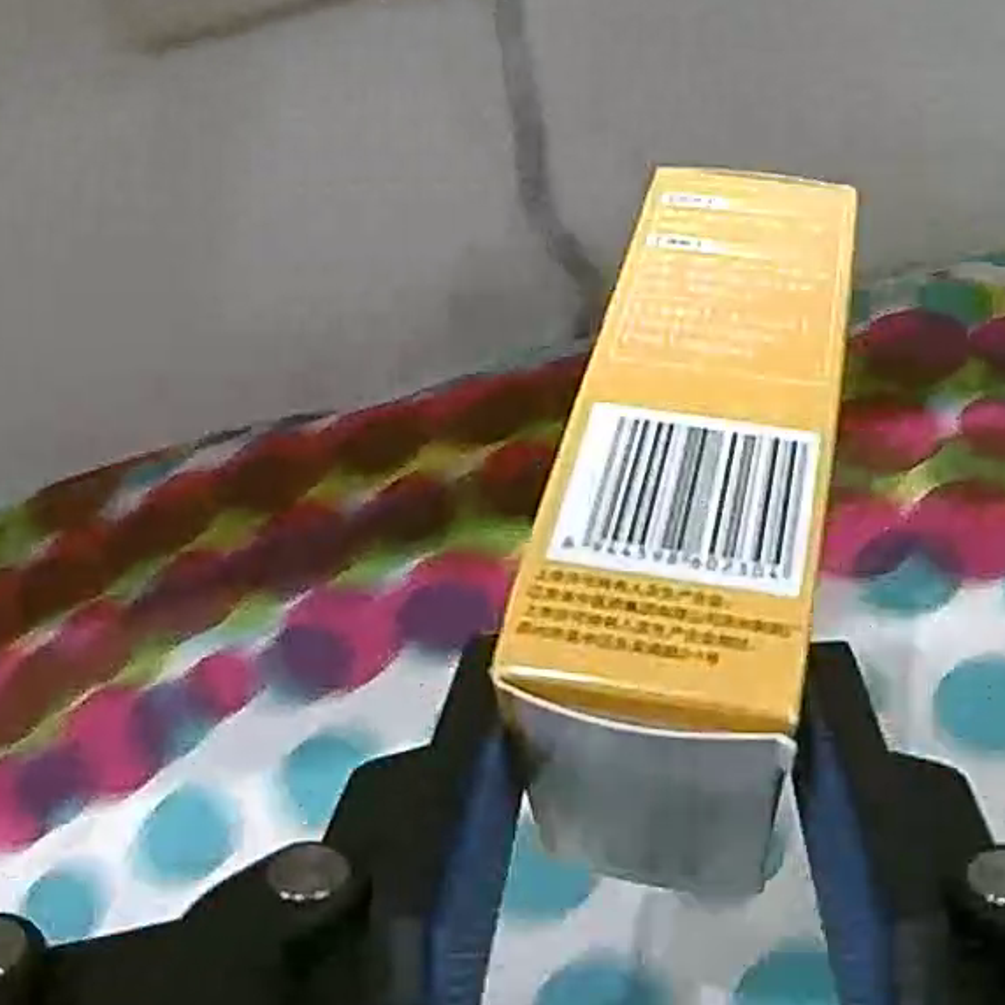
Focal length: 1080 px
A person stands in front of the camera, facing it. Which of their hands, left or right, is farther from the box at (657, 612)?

Right

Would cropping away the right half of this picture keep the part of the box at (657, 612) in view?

No

